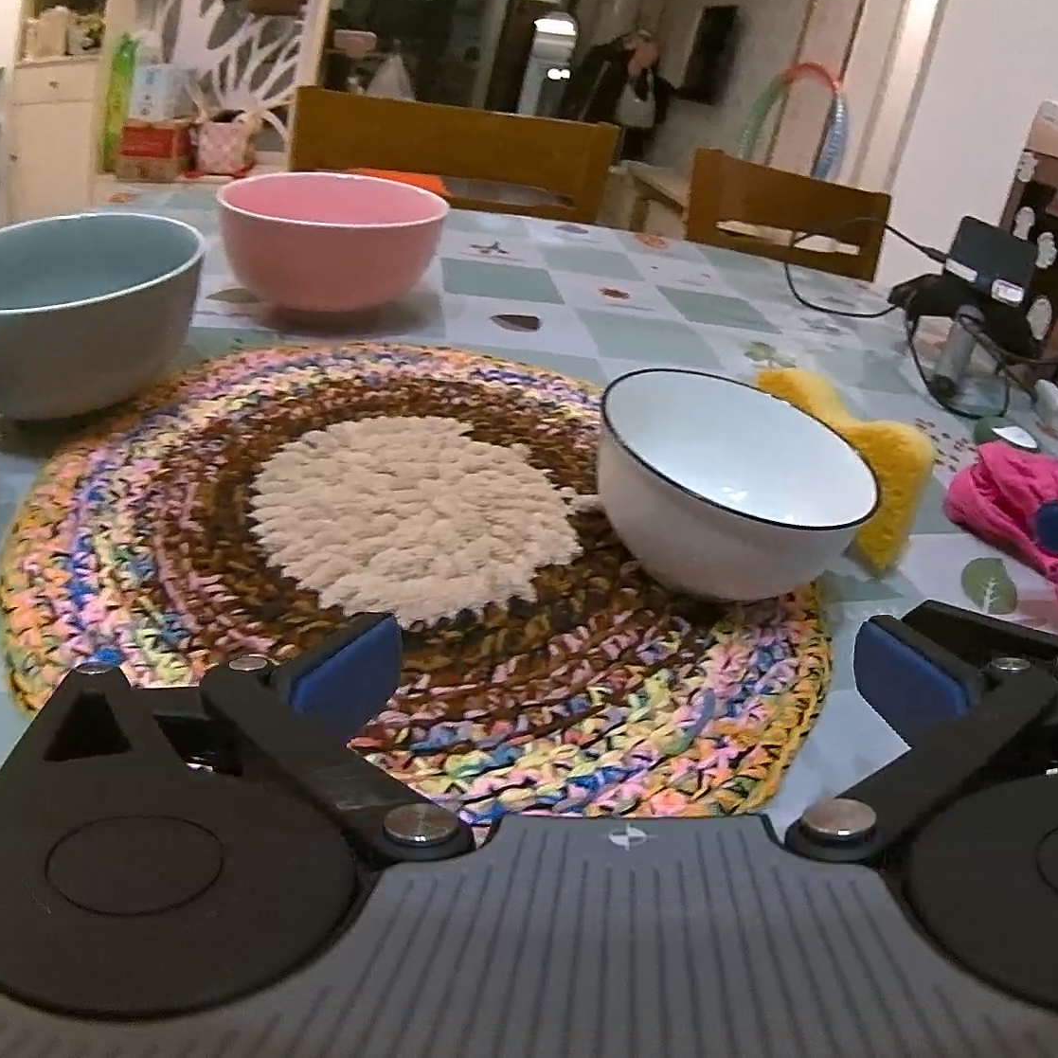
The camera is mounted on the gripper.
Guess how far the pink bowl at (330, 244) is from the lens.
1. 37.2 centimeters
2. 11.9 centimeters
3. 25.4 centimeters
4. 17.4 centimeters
1. 37.2 centimeters

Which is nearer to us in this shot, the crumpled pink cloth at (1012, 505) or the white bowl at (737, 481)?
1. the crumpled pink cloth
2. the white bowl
2. the white bowl

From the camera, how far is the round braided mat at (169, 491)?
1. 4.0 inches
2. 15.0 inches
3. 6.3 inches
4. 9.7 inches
4. 9.7 inches

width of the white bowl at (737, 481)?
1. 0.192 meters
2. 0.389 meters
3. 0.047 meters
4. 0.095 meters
4. 0.095 meters

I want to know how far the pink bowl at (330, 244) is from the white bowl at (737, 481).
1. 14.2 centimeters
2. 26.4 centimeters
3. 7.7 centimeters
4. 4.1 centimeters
2. 26.4 centimeters

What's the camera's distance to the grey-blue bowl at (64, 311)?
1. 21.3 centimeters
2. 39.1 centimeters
1. 21.3 centimeters

